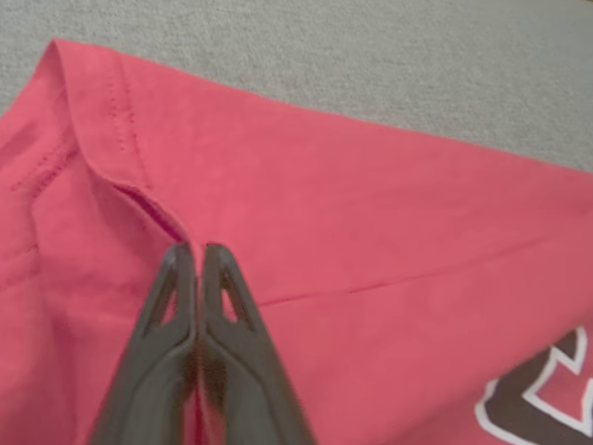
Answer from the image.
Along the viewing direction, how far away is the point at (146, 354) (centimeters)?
7.2 centimeters, roughly.
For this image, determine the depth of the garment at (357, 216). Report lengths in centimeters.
The garment at (357, 216) sits about 15.5 centimeters away.
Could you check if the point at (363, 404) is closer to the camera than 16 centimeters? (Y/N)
Y
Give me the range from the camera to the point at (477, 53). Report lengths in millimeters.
It's about 264 millimeters away.
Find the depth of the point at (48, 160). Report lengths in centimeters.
The point at (48, 160) sits about 12.4 centimeters away.
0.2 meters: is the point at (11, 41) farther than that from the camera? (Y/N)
N
